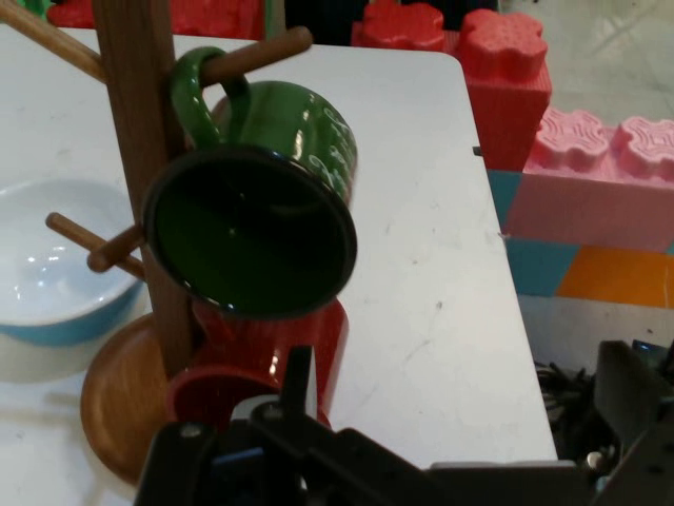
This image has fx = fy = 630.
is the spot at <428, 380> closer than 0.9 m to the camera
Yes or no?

yes

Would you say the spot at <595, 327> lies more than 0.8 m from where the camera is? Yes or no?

yes

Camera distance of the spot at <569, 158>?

1.063 m

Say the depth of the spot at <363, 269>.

0.575 m

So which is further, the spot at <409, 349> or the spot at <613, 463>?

the spot at <613, 463>

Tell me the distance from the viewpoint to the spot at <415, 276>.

0.573 m

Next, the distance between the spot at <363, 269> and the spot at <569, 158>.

0.630 m

